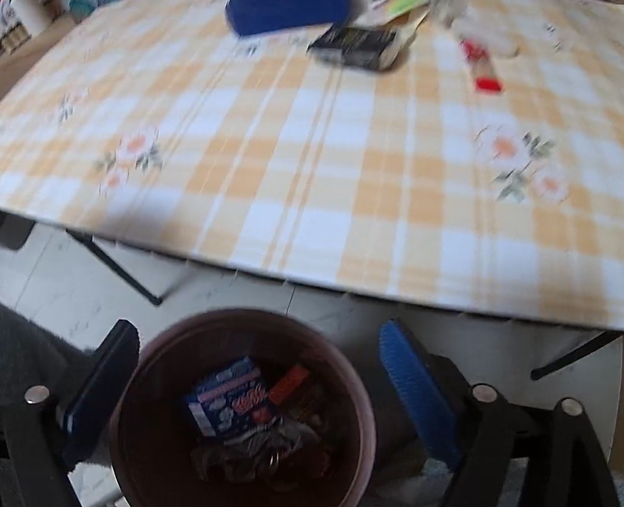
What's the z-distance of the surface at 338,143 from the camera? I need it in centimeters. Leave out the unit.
20.7
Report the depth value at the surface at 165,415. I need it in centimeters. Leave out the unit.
35.2
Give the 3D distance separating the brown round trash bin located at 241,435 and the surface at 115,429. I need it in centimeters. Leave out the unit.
16.2
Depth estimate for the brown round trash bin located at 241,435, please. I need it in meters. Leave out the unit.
0.385
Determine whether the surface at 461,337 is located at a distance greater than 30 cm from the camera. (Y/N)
Y
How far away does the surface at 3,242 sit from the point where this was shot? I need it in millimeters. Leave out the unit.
782
